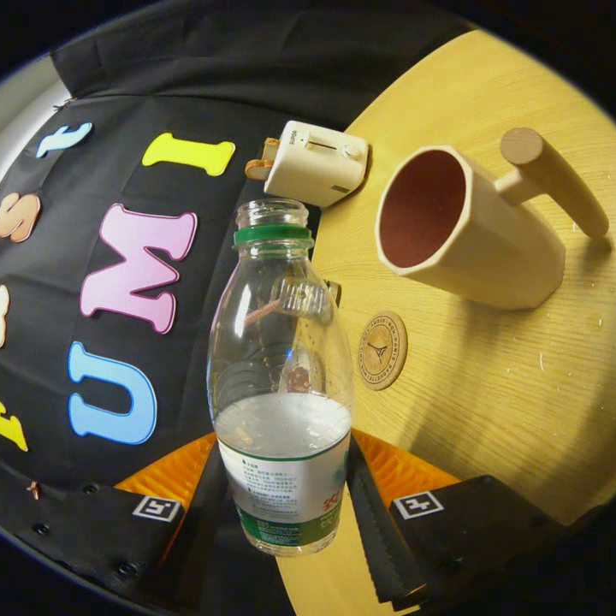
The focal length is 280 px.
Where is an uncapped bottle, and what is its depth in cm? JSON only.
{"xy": [282, 385], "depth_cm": 9.3}
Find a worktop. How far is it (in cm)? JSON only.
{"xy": [505, 385], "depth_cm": 15.2}
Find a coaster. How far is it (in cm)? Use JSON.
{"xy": [382, 350], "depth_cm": 31.5}
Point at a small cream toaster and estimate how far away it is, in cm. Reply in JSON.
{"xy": [315, 162], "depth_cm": 38.4}
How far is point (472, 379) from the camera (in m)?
0.184
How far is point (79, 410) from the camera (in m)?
0.594
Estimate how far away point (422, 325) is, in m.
0.264
